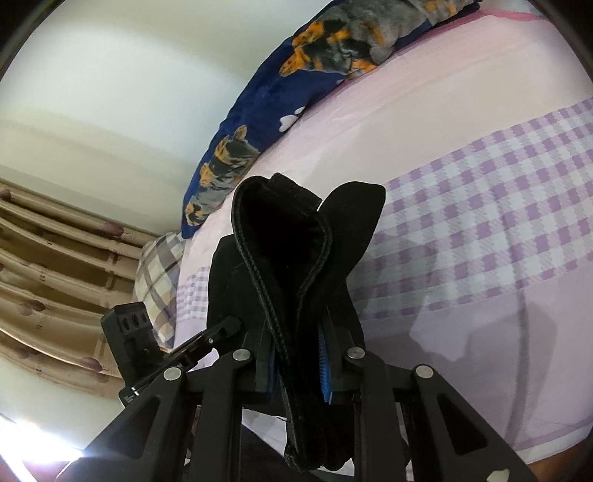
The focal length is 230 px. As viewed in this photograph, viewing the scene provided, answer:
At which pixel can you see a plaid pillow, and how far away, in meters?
(159,274), 0.828 meters

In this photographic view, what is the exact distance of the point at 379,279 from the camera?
209mm

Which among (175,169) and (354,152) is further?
(175,169)

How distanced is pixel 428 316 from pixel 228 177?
52.0 centimetres

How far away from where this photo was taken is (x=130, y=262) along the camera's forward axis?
1063 millimetres

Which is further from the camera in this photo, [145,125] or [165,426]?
[145,125]

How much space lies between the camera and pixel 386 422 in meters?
0.05

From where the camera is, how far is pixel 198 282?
0.58 meters

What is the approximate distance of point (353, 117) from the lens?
0.955 ft

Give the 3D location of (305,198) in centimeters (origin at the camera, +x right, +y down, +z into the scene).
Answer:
(0.5, -2.5, 10.7)

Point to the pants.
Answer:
[289, 241]

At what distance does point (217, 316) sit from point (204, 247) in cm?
43.1

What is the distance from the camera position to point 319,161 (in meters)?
0.33

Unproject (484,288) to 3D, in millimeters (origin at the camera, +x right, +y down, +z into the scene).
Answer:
(146, 29, 130)

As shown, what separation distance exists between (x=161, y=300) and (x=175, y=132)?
2.023ft

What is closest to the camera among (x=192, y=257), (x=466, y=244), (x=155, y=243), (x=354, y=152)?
(x=466, y=244)

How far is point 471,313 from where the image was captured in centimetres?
13.4

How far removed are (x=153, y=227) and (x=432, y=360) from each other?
1.31 metres

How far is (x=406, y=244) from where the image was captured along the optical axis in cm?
19.6
